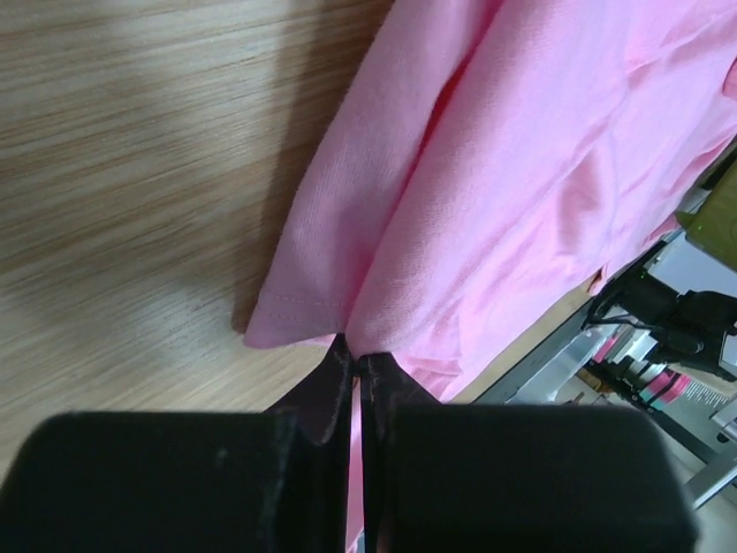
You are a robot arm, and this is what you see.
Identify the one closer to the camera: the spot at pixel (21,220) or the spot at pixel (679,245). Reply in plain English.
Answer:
From the camera's viewpoint, the closer of the spot at pixel (21,220) and the spot at pixel (679,245) is the spot at pixel (21,220).
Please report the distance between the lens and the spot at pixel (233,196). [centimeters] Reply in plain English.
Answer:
Measured from the camera, the spot at pixel (233,196) is 10.4 centimeters away.
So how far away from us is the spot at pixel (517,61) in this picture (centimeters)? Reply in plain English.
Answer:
From the look of it, the spot at pixel (517,61) is 10.4 centimeters from the camera.
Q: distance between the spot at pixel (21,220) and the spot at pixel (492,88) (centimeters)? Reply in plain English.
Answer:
The spot at pixel (21,220) and the spot at pixel (492,88) sit about 9.9 centimeters from each other.
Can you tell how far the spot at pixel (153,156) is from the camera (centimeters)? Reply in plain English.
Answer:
Measured from the camera, the spot at pixel (153,156) is 8.6 centimeters away.
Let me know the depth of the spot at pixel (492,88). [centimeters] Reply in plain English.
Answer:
In camera coordinates, the spot at pixel (492,88) has a depth of 10.5 centimeters.
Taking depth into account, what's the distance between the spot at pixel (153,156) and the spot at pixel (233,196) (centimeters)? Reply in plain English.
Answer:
The spot at pixel (153,156) and the spot at pixel (233,196) sit about 2.1 centimeters from each other.
